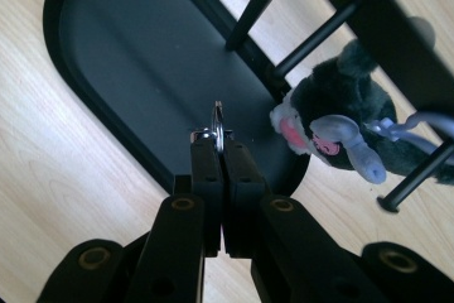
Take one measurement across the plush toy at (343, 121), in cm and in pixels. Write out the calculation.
Physical span ≈ 7.4 cm
Opposite edges: (310, 75), (384, 180)
Apparent span = √((384 − 310)² + (180 − 75)²) = 128 px
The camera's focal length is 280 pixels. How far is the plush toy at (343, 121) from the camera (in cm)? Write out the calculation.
Depth = focal length × physical span ÷ apparent span = 280 × 7.4 ÷ 128 = 16.2 cm
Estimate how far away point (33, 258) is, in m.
0.301
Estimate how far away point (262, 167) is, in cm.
29.1
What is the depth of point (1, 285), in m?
0.304
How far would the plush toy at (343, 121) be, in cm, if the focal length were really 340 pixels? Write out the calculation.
Depth = focal length × physical span ÷ apparent span = 340 × 7.4 ÷ 128 = 19.7 cm
